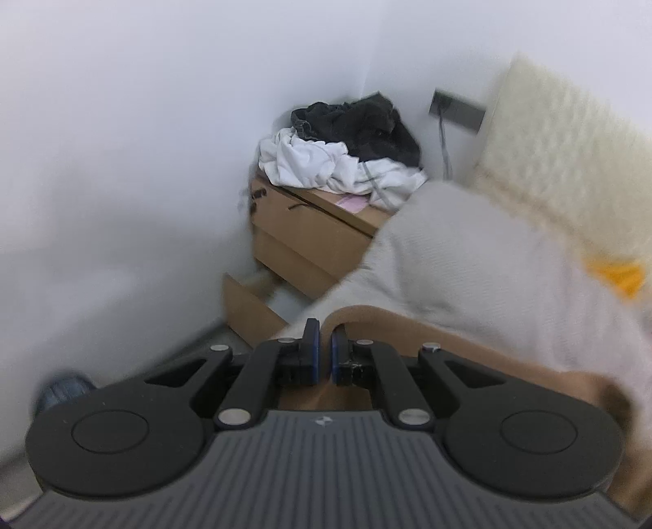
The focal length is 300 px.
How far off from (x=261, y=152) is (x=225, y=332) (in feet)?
2.405

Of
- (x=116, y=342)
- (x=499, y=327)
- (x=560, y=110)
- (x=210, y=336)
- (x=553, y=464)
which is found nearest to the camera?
(x=553, y=464)

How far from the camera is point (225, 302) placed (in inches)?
42.85

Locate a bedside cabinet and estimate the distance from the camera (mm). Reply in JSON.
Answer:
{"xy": [301, 232], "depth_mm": 803}

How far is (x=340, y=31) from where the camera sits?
29.16 inches

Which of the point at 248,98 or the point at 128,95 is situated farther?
the point at 248,98

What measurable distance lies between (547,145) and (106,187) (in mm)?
1085

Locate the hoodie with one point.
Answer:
(448, 346)

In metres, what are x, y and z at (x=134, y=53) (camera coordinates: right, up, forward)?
(-0.391, 0.415, 0.414)

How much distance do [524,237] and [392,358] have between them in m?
0.616

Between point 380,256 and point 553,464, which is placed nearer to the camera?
point 553,464

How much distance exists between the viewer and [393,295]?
0.506 metres

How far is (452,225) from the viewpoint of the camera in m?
0.575

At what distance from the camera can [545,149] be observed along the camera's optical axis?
60.7 cm

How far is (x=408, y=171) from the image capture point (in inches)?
30.34

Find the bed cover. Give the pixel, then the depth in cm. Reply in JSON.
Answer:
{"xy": [489, 269], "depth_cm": 50.9}

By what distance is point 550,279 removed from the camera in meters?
0.491

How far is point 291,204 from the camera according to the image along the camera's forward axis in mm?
788

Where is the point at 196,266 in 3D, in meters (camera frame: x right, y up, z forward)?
(-0.415, -0.022, 0.893)

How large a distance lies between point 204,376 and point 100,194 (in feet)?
2.313
